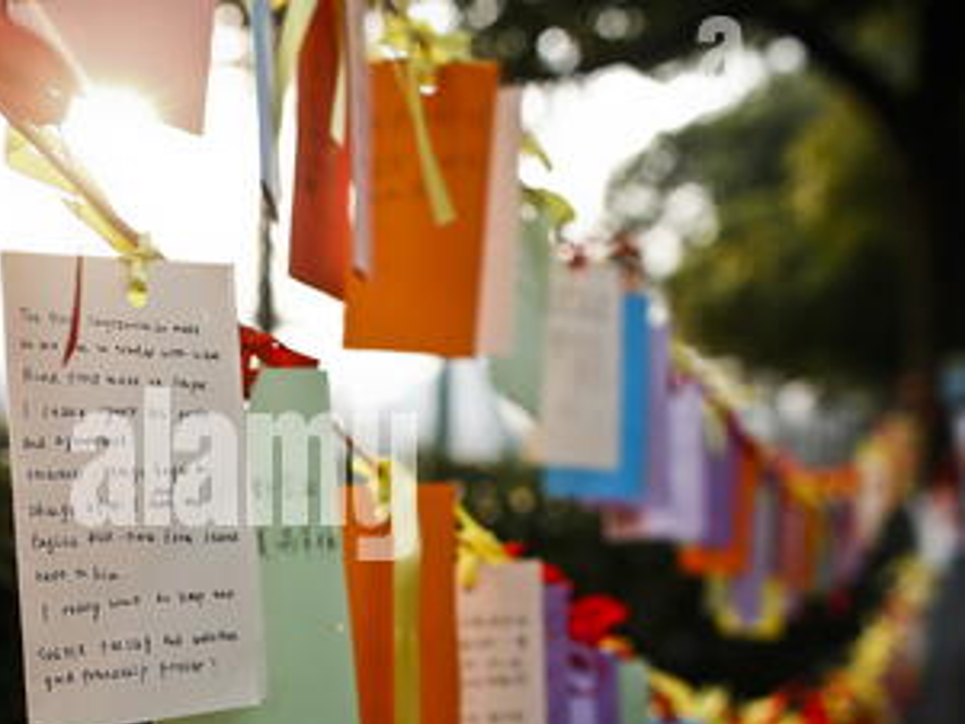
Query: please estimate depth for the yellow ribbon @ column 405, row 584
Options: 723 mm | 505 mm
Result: 723 mm
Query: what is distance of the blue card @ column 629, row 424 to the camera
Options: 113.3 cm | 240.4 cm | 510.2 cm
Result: 113.3 cm
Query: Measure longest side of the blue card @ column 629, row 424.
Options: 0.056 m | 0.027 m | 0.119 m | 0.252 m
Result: 0.119 m
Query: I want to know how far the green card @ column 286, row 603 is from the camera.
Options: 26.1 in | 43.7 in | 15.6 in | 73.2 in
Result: 26.1 in
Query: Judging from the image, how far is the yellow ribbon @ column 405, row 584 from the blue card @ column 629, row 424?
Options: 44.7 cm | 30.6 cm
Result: 44.7 cm
